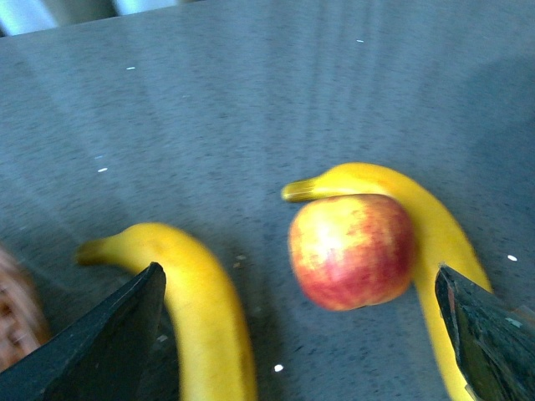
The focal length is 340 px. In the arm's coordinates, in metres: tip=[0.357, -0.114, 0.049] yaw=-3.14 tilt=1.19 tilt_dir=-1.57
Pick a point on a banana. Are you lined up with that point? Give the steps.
Banana: at (216, 358)
Where the gripper would land if lowered vertically: (275, 369)
Error right in the image ≈ -0.033 m
Error up in the image ≈ -0.003 m
Image right, in the arm's axes = (cos(yaw), sin(yaw)) = (cos(-3.14), sin(-3.14)) = (-1.000, -0.002)
Image up, in the arm's axes = (-sin(yaw), cos(yaw)) = (0.002, -1.000)
Move = error right * image right + error up * image up = -0.033 * (-1.000, -0.002) + (-0.003) * (0.002, -1.000) = (0.033, 0.003) m
New position = tip + move = (0.357, -0.114) + (0.033, 0.003) = (0.390, -0.111) m
Length of the move = sqrt(0.033^2 + 0.003^2) = 0.033 m
Lined up (within 0.02 m)? 0.033 >= 0.02, so no
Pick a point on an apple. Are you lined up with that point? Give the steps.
Apple: at (352, 246)
Where the gripper would land if lowered vertically: (275, 369)
Error right in the image ≈ 0.035 m
Error up in the image ≈ 0.042 m
Image right, in the arm's axes = (cos(yaw), sin(yaw)) = (cos(-3.14), sin(-3.14)) = (-1.000, -0.002)
Image up, in the arm's axes = (-sin(yaw), cos(yaw)) = (0.002, -1.000)
Move = error right * image right + error up * image up = 0.035 * (-1.000, -0.002) + 0.042 * (0.002, -1.000) = (-0.035, -0.042) m
New position = tip + move = (0.357, -0.114) + (-0.035, -0.042) = (0.322, -0.156) m
Length of the move = sqrt((-0.035)^2 + (-0.042)^2) = 0.055 m
Lined up (within 0.02 m)? 0.055 >= 0.02, so no
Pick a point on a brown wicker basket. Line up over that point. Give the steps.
Brown wicker basket: at (25, 332)
Where the gripper would land if lowered vertically: (275, 369)
Error right in the image ≈ -0.111 m
Error up in the image ≈ -0.003 m
Image right, in the arm's axes = (cos(yaw), sin(yaw)) = (cos(-3.14), sin(-3.14)) = (-1.000, -0.002)
Image up, in the arm's axes = (-sin(yaw), cos(yaw)) = (0.002, -1.000)
Move = error right * image right + error up * image up = -0.111 * (-1.000, -0.002) + (-0.003) * (0.002, -1.000) = (0.111, 0.003) m
New position = tip + move = (0.357, -0.114) + (0.111, 0.003) = (0.468, -0.111) m
Length of the move = sqrt(0.111^2 + 0.003^2) = 0.111 m
Lined up before moving (within 0.02 m)? 0.111 >= 0.02, so no
